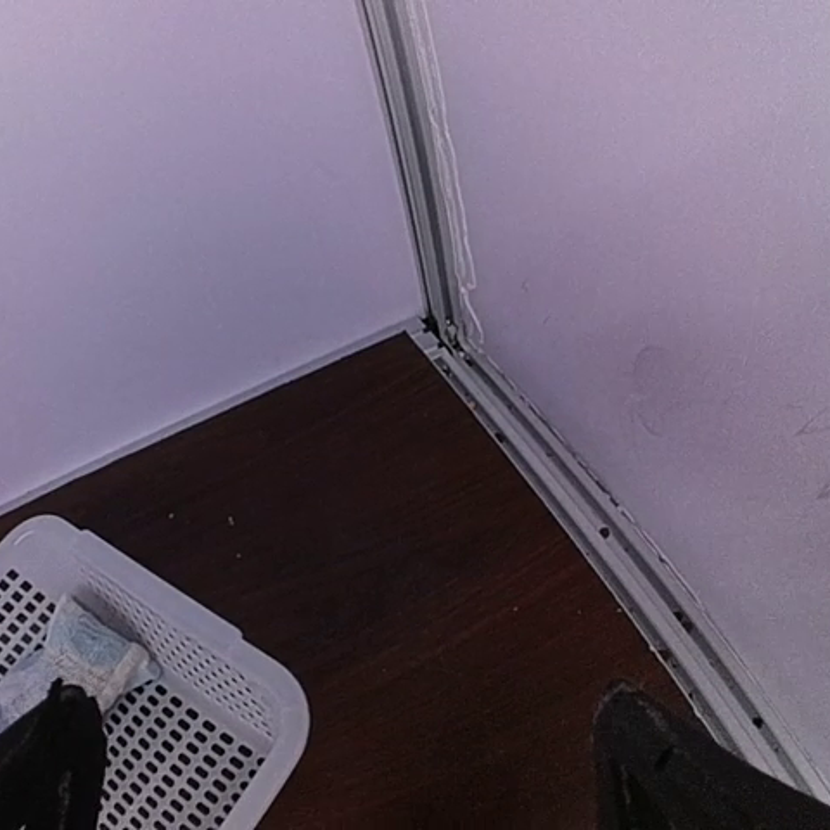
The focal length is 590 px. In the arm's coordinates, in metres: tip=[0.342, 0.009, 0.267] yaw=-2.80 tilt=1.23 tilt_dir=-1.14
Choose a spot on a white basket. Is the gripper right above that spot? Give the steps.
White basket: at (206, 744)
Where the gripper would land: below the image
Error right in the image ≈ -0.157 m
Error up in the image ≈ 0.061 m
Image right, in the arm's axes = (cos(yaw), sin(yaw)) = (cos(-2.80), sin(-2.80)) = (-0.942, -0.335)
Image up, in the arm's axes = (-sin(yaw), cos(yaw)) = (0.335, -0.942)
Move = error right × image right + error up × image up = -0.157 × (-0.942, -0.335) + 0.061 × (0.335, -0.942) = (0.168, -0.005) m
New position = tip + move = (0.342, 0.009) + (0.168, -0.005) = (0.510, 0.004) m
Length of the move = √(0.168² + (-0.005)²) = 0.168 m
Lined up (within 0.02 m)? 0.168 ≥ 0.02, so no
